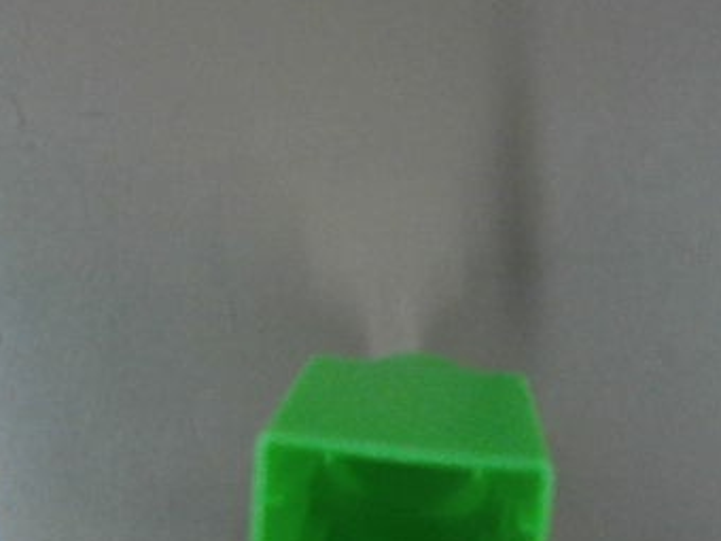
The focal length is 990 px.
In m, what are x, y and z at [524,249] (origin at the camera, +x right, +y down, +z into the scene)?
(0.029, -0.004, 0.176)

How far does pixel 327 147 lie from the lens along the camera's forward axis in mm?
172

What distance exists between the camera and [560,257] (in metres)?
0.18

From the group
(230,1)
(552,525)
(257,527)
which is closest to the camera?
(257,527)

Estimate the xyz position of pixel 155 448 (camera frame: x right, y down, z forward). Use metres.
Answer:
(-0.038, 0.033, 0.184)

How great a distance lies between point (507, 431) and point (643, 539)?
57 millimetres

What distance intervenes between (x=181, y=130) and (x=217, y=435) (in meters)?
0.06

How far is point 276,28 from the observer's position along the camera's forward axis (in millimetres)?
168

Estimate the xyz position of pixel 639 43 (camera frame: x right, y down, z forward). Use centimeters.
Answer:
(4.8, -3.9, 16.9)

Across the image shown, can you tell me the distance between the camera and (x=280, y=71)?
0.557 ft

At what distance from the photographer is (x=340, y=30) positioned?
6.63 inches

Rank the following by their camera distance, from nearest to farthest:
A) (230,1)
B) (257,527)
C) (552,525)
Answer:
(257,527), (230,1), (552,525)

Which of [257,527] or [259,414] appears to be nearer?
[257,527]

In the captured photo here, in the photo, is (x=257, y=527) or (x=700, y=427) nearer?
(x=257, y=527)

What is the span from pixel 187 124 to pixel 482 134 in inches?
2.00

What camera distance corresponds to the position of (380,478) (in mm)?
156

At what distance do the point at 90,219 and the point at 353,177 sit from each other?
47mm

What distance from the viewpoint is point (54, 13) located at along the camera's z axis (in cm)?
16.8

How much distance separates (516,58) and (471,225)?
30mm

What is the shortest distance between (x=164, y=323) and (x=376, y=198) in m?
0.04

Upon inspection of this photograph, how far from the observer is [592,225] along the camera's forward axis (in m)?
0.17

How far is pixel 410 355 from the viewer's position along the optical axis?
179 millimetres
